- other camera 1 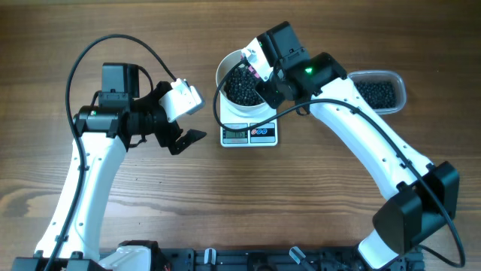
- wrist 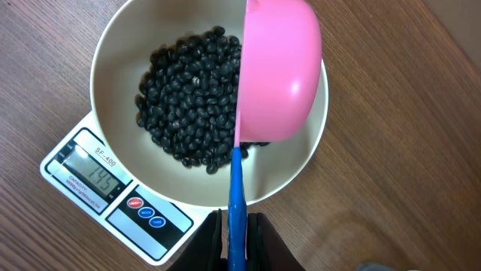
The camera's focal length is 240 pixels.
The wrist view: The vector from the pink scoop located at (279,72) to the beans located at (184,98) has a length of 0.121 meters.
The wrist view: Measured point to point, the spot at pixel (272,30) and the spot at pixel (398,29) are 0.312 meters apart.
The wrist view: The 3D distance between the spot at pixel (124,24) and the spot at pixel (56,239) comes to 0.220 meters.
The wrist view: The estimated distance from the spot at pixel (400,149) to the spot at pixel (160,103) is 0.306 meters.
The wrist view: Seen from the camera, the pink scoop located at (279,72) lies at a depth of 0.106 meters.
